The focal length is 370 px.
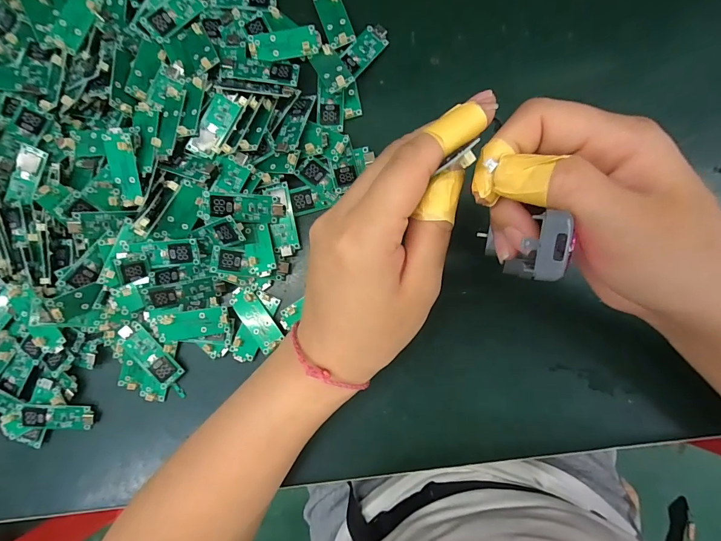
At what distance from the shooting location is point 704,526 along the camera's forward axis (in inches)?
33.67

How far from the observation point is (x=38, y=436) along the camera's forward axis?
27.0cm

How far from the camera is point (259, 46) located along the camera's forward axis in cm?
25.9

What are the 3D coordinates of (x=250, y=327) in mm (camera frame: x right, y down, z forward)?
(-78, 40, 261)

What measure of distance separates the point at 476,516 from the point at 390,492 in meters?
0.097

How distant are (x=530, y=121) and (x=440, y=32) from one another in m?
0.165

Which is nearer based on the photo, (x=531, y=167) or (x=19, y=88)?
(x=531, y=167)

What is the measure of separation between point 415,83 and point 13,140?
28.9 centimetres

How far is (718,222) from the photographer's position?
13.1 centimetres

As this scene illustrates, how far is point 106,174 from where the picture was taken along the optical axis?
0.249 meters

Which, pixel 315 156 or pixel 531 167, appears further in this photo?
pixel 315 156

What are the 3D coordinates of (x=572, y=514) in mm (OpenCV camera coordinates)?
(160, 184, 278)

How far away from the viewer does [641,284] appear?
5.30 inches

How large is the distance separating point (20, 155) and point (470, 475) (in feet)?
1.443

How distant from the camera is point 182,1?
0.267m

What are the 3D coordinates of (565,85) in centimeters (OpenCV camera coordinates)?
(13.8, -12.5, 24.8)

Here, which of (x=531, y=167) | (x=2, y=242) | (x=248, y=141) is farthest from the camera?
(x=2, y=242)

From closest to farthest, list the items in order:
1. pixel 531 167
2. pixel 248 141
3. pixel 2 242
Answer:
pixel 531 167
pixel 248 141
pixel 2 242

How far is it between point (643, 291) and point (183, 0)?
1.106ft

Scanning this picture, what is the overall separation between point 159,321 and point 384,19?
0.265m

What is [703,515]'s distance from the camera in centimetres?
85.4

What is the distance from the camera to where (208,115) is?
0.821 ft
